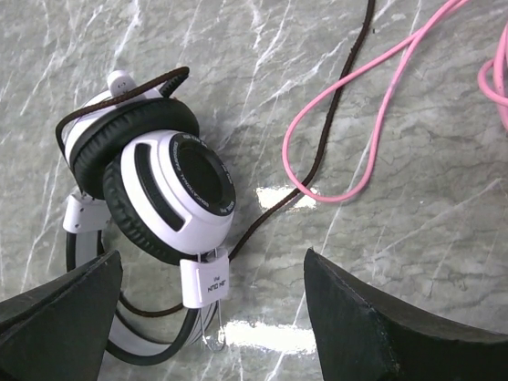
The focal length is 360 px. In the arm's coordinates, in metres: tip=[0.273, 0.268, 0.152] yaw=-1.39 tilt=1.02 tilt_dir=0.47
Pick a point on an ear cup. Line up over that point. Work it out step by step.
Ear cup: pixel (101, 143)
Where the gripper would land: (295, 253)
Gap right in the image ≈ -0.103 m
Gap up in the image ≈ 0.074 m
Image right, in the arm's axes = (cos(yaw), sin(yaw)) = (cos(-1.39), sin(-1.39)) = (0.180, -0.984)
Image up, in the arm's axes = (-sin(yaw), cos(yaw)) = (0.984, 0.180)
Move = gap right × image right + gap up × image up = -0.103 × (0.180, -0.984) + 0.074 × (0.984, 0.180) = (0.054, 0.115) m
New position = tip + move = (0.273, 0.268) + (0.054, 0.115) = (0.327, 0.383) m
Distance to move = √(0.054² + 0.115²) = 0.127 m
Lined up before moving (within 0.02 m)? 0.127 ≥ 0.02, so no
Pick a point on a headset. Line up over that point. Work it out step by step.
Headset: pixel (148, 177)
Where the gripper would land: (295, 253)
Gap right in the image ≈ -0.069 m
Gap up in the image ≈ 0.049 m
Image right, in the arm's axes = (cos(yaw), sin(yaw)) = (cos(-1.39), sin(-1.39)) = (0.180, -0.984)
Image up, in the arm's axes = (-sin(yaw), cos(yaw)) = (0.984, 0.180)
Move = gap right × image right + gap up × image up = -0.069 × (0.180, -0.984) + 0.049 × (0.984, 0.180) = (0.036, 0.077) m
New position = tip + move = (0.273, 0.268) + (0.036, 0.077) = (0.309, 0.345) m
Distance to move = √(0.036² + 0.077²) = 0.085 m
Lined up before moving (within 0.02 m)? 0.085 ≥ 0.02, so no
